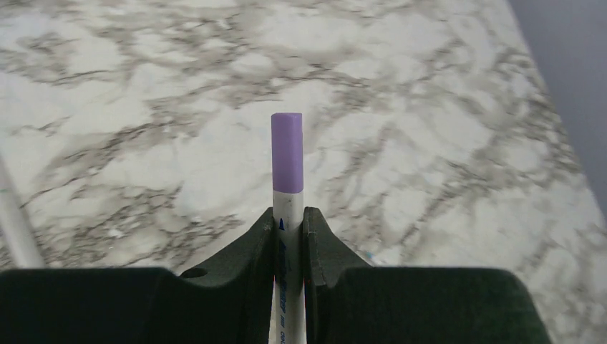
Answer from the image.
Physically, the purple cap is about 3.1 cm in length.
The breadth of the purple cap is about 1.2 cm.
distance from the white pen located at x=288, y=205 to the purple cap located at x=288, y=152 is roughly 2.0 cm
